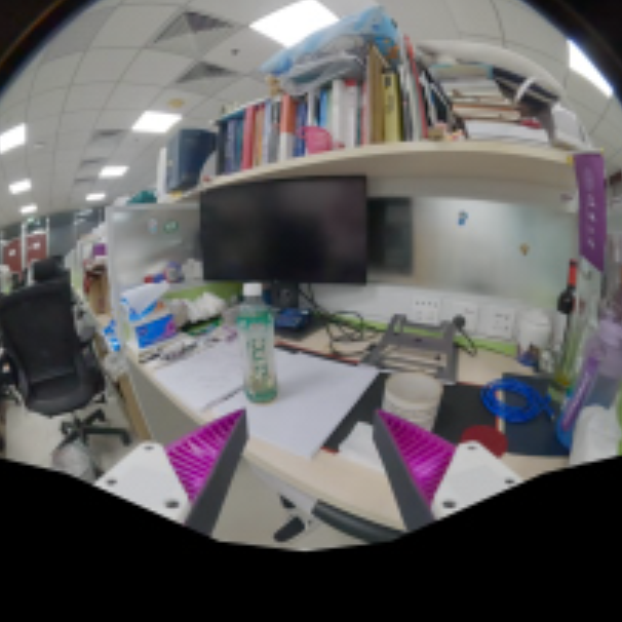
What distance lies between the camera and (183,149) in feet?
2.442

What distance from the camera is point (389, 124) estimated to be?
482 millimetres

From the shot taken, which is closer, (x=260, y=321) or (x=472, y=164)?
(x=260, y=321)

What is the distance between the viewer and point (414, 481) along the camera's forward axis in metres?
0.079

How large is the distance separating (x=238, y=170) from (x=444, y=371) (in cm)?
83.8

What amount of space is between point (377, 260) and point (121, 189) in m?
5.877

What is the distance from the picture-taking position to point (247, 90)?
1953 millimetres

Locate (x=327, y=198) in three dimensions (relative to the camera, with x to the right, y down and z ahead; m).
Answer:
(0.049, -0.315, 0.710)

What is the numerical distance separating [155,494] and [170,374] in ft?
1.900

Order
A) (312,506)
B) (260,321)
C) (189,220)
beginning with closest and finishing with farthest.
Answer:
(312,506) < (260,321) < (189,220)

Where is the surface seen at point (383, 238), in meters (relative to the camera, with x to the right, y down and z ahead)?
(0.218, -0.216, 0.769)

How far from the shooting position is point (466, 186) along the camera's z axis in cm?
57.2

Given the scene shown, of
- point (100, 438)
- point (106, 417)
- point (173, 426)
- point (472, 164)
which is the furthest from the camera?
point (106, 417)

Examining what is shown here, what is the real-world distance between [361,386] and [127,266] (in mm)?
723

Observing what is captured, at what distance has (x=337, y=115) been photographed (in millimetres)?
517

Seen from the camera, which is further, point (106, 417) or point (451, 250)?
point (106, 417)

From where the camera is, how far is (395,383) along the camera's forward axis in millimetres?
393

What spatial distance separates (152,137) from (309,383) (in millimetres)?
3776

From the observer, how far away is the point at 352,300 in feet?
2.766

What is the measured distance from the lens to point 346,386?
515 millimetres

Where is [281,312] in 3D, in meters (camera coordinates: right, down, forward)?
(-0.096, 0.005, 0.881)

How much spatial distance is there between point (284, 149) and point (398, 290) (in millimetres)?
521

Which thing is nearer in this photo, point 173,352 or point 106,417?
point 173,352
